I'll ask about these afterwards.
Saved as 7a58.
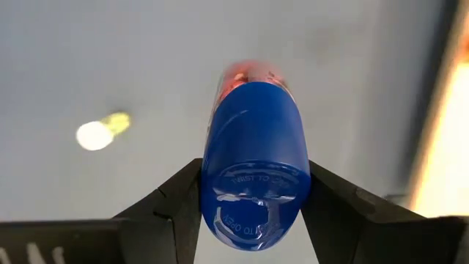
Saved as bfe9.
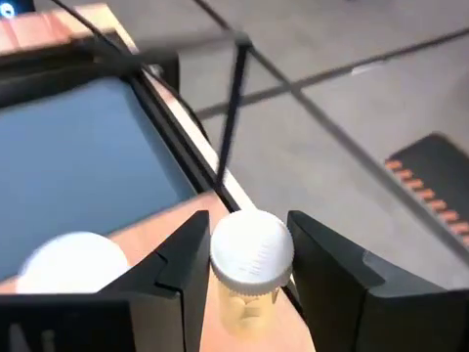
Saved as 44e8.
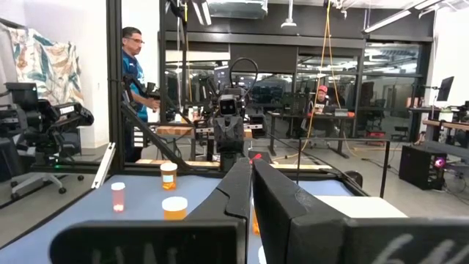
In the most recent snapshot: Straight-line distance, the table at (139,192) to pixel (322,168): 24 inches.
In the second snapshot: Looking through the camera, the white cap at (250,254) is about 4 inches away.
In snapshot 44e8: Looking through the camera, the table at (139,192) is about 25 inches away.
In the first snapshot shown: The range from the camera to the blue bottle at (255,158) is 3 inches.
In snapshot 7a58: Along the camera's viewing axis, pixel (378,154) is 12 inches out.
